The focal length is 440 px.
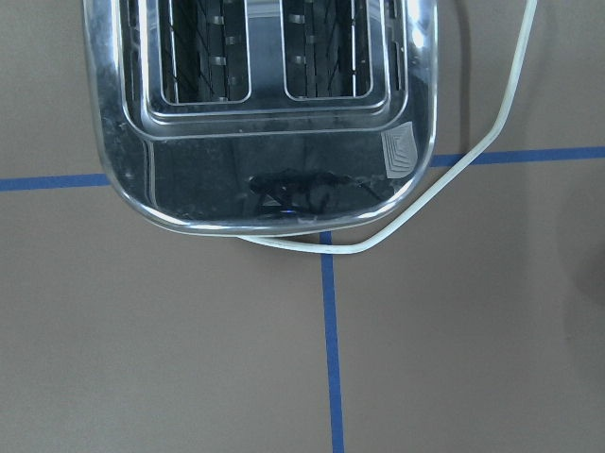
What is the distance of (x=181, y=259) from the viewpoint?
0.37 m

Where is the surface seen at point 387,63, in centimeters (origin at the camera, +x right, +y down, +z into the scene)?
(3.9, -7.6, 20.3)

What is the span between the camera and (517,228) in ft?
1.25

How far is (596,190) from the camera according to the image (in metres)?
0.38

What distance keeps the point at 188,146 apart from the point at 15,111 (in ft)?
0.84

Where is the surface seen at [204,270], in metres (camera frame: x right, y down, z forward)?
(-0.082, 0.035, 0.369)

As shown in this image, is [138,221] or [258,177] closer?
[258,177]

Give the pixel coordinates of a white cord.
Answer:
[473, 156]

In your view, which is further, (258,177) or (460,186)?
(460,186)

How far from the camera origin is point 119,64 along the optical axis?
0.19 m

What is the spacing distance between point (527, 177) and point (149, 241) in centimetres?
32.6

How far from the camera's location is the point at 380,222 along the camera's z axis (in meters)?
0.37

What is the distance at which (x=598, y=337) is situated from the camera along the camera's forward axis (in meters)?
0.39

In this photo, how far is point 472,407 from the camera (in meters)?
0.38

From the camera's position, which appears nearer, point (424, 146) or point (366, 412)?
point (424, 146)

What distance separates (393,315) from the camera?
1.236 feet

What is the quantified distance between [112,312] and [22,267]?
0.273 feet

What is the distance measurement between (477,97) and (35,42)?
37.1 centimetres
